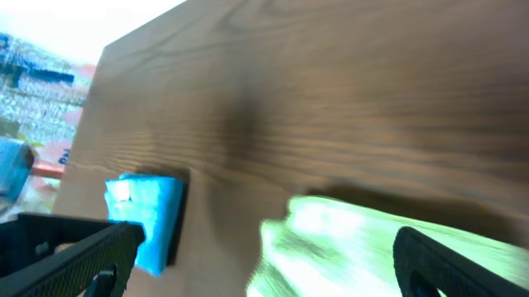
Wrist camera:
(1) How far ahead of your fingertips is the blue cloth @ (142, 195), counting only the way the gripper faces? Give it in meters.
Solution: 0.230 meters
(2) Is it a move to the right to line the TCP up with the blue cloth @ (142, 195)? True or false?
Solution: False
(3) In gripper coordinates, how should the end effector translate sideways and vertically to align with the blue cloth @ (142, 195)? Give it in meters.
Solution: 0.164 meters left, then 0.138 meters down
